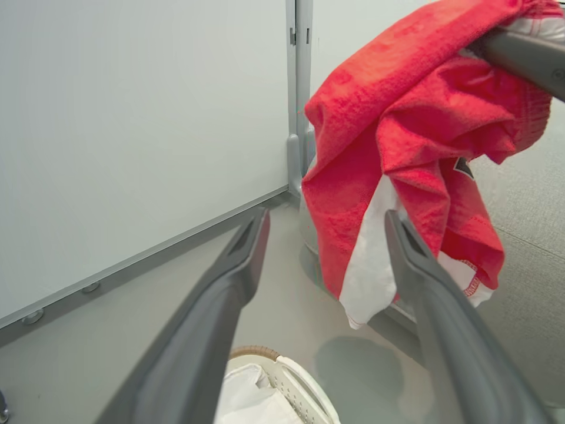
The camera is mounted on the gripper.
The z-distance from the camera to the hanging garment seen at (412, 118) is 5.7 inches.
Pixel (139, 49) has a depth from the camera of 19.6 inches.
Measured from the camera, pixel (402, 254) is 3.2 inches away.
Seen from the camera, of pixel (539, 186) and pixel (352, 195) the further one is pixel (539, 186).
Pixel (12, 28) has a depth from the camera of 15.4 inches.
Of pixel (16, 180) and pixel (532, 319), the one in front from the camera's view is pixel (532, 319).
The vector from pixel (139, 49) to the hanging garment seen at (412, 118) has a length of 20.6 inches.
